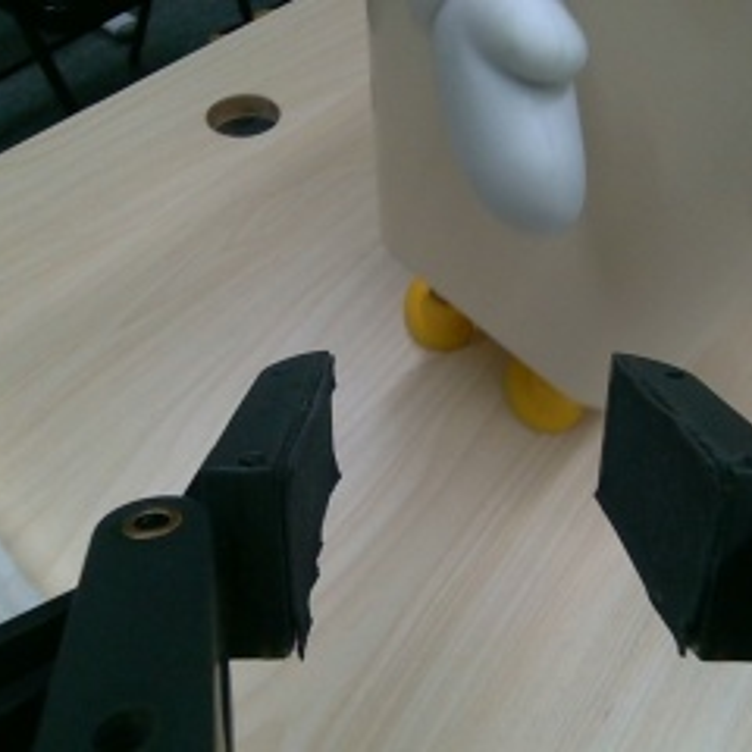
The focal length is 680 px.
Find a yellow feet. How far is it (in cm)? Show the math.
Pixel: (440, 327)
Edges: (404, 296), (460, 347)
Size in pixels = sqrt((460 - 404)**2 + (347 - 296)**2) = 76 px
True size ~ 3.8 cm
Distance = focal length * true size / size in pixels = 680 * 3.8 / 76 = 34.0 cm
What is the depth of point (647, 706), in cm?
25.2
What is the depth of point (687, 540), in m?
0.079
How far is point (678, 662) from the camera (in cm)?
26.1
